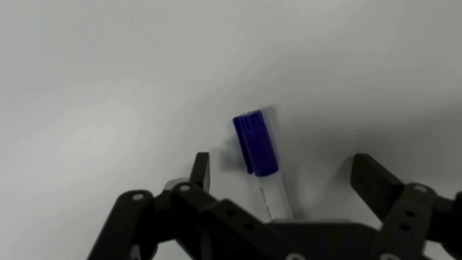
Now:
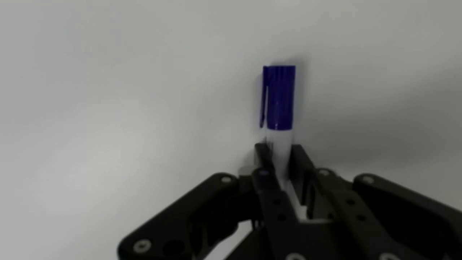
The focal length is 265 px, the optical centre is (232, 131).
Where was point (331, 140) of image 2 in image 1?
[316, 193]
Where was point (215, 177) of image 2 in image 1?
on the gripper
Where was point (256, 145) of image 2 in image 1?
moved
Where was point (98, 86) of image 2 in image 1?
[91, 99]
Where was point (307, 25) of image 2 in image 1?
[309, 77]
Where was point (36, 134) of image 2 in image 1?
[22, 135]
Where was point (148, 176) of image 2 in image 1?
hidden
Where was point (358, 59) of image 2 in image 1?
[355, 119]
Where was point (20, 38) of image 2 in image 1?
[18, 39]
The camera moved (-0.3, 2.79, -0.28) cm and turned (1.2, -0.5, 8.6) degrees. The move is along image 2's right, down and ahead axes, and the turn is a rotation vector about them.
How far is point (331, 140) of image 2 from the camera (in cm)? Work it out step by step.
Same point in image 1: (316, 193)
Lens distortion: small
Corrected for the turn = (316, 193) rotated by (-1.2, 0.5, -8.6) degrees = (328, 185)
Parallax in y = 185 - 140 = 45 px
Pixels from centre = 185 - 131 = 54 px
Depth = (focal length · move down - pixels from centre · move ahead) / parallax = (265 · 2.79 - 54 · (-0.28)) / 45 = (739.35 - (-15.12)) / 45 = 754.47 / 45 = 16.8 cm
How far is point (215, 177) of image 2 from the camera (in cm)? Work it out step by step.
Same point in image 1: it moves with the camera, so can't triangulate
Estimated depth ≈ 12.2 cm
